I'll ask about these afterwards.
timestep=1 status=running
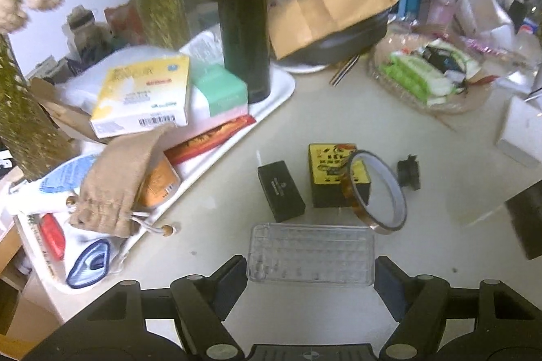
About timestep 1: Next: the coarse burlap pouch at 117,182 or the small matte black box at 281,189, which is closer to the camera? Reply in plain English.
Measured from the camera, the closer of the coarse burlap pouch at 117,182 and the small matte black box at 281,189 is the coarse burlap pouch.
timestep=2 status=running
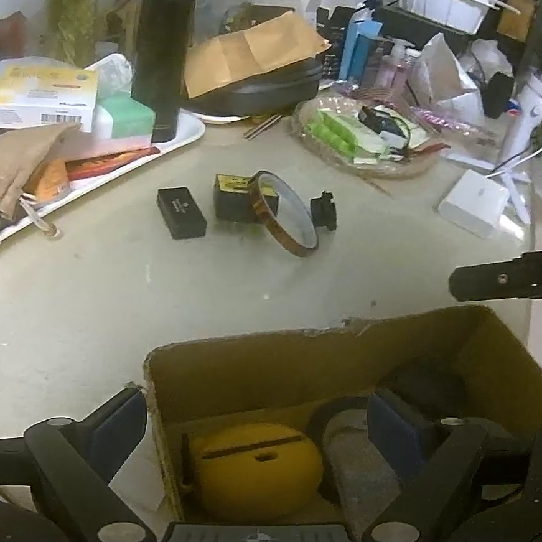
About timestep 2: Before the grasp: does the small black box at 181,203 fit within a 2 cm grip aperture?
no
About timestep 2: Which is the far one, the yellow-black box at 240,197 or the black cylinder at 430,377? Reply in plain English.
When the yellow-black box at 240,197 and the black cylinder at 430,377 are compared by camera distance, the farther is the yellow-black box.
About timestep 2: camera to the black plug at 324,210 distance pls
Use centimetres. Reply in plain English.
Seen from the camera, the black plug at 324,210 lies at a depth of 45.3 cm.
